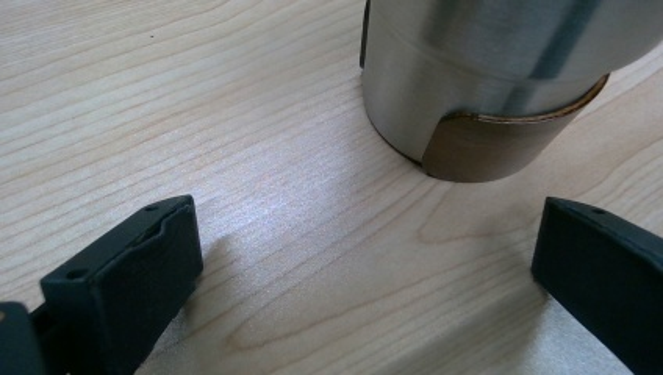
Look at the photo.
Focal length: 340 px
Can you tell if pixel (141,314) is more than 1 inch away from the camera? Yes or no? yes
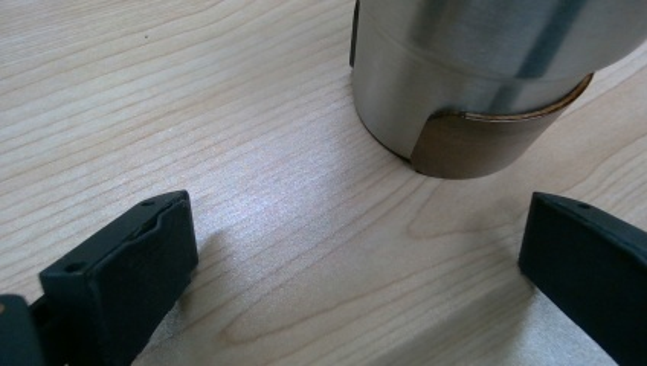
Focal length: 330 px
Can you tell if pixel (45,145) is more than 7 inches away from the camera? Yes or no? no
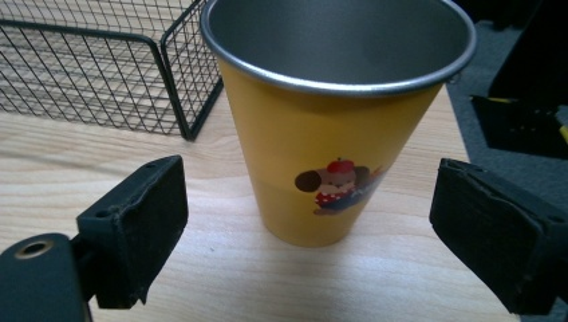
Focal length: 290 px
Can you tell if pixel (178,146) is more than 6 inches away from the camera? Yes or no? yes
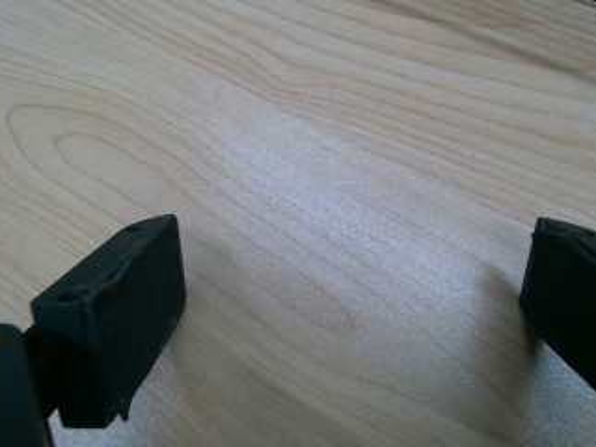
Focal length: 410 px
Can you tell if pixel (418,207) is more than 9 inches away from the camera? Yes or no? no
